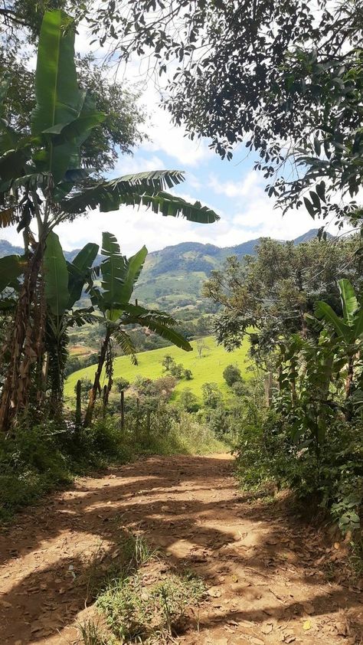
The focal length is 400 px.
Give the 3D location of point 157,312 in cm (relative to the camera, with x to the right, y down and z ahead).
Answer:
(-56, -24, 933)

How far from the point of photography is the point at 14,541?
3.98m

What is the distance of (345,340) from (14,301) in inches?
247

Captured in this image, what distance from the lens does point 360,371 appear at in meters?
5.08

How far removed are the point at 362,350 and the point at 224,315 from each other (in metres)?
12.2

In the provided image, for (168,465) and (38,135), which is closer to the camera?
(38,135)

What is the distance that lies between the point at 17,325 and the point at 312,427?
4548mm

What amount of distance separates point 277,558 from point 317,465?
88cm

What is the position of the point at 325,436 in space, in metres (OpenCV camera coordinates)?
(1.36, 1.08, 3.83)

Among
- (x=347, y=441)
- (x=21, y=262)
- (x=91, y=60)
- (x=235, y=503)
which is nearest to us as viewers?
(x=347, y=441)

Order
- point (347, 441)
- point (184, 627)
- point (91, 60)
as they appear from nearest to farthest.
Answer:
1. point (184, 627)
2. point (347, 441)
3. point (91, 60)

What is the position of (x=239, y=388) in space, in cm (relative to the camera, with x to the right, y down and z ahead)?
(557, 638, 3891)

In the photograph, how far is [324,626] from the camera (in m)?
2.53

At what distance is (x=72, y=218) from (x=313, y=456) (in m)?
10.0

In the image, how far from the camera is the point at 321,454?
379 cm

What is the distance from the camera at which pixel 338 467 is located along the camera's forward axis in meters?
3.39

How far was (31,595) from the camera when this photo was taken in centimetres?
305

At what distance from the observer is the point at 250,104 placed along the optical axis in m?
5.34

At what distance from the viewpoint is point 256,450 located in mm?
5504

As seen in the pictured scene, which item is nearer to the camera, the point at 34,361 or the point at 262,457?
the point at 262,457

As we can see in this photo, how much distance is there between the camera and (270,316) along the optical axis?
1516cm

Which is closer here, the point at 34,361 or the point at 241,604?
the point at 241,604

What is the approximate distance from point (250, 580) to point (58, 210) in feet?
21.5
